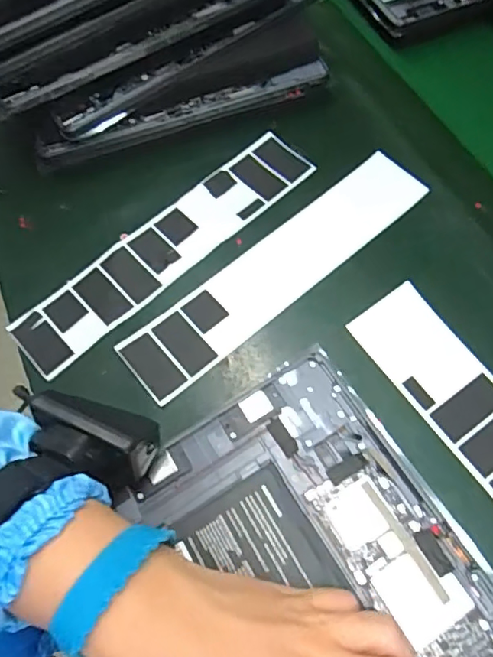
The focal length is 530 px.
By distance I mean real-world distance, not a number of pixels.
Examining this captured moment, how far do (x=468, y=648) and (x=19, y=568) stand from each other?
22.2 centimetres

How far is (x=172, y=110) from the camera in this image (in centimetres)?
44.8

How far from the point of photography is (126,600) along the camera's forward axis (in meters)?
0.233

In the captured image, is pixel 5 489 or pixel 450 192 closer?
pixel 5 489

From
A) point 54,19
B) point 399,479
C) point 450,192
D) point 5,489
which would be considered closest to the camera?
point 5,489

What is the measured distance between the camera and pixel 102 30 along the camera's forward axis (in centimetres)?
38.9

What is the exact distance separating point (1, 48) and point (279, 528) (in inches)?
14.16

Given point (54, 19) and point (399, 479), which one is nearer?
point (399, 479)

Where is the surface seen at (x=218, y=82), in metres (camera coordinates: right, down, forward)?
(-0.024, -0.209, 0.446)

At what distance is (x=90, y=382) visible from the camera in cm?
37.9

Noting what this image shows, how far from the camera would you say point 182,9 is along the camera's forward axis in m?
0.407

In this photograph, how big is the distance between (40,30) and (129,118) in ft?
0.301

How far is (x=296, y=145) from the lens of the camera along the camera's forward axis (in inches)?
17.82

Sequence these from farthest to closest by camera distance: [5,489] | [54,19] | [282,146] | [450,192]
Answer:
[282,146] → [450,192] → [54,19] → [5,489]

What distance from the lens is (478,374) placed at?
1.160 ft

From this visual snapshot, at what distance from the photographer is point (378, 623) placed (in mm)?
248

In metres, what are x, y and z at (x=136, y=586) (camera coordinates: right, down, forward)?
(-0.048, 0.112, 0.236)

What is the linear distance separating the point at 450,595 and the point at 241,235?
28.2 cm

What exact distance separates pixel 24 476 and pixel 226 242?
0.225 meters

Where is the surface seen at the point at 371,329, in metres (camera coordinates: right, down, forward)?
(0.089, 0.000, 0.370)

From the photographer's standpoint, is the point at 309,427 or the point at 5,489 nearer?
the point at 5,489

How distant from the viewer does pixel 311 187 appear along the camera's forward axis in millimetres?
435

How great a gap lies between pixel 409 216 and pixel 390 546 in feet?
0.811
